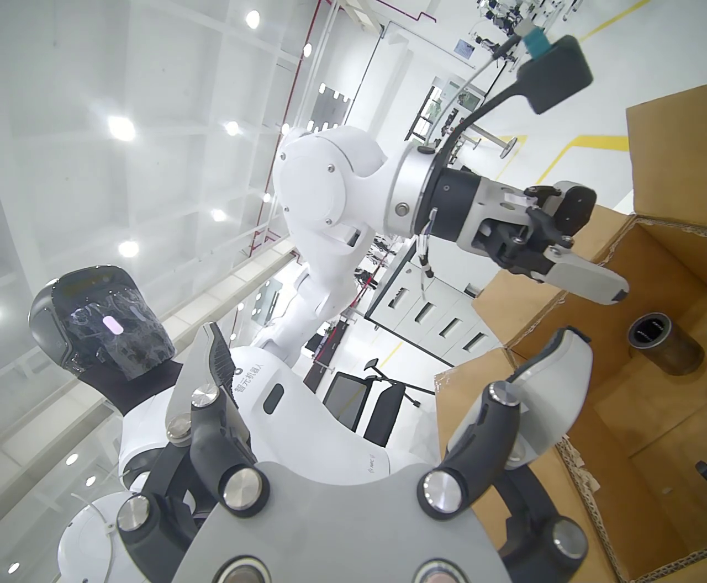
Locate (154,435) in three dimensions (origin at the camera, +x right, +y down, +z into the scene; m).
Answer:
(-0.268, 0.192, 0.372)

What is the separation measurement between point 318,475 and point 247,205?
216.73 inches

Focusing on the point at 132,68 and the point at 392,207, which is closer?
the point at 392,207

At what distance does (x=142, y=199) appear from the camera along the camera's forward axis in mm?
3488

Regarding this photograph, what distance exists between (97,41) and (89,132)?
0.876 metres

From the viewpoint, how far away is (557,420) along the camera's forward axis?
74mm

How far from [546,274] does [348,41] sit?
6.316m

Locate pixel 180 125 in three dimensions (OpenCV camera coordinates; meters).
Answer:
(-2.196, -2.231, 3.420)

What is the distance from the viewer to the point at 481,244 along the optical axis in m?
0.224

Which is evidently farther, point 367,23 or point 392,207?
point 367,23

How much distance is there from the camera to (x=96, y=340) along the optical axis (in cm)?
41.6

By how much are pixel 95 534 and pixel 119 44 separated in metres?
4.060

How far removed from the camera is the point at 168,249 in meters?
4.191

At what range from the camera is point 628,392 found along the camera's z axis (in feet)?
1.152

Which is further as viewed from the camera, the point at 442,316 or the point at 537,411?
the point at 442,316

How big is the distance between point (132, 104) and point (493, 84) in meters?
5.236

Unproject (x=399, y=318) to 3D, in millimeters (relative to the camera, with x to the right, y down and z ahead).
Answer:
(213, 103, 1142)

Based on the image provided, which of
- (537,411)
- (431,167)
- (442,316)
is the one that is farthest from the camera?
(442,316)

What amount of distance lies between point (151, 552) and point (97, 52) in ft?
13.352

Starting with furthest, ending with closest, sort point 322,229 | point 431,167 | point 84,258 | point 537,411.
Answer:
point 84,258 → point 322,229 → point 431,167 → point 537,411

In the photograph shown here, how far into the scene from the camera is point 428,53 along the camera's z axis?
4.396 m

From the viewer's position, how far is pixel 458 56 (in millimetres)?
4325

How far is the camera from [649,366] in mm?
345
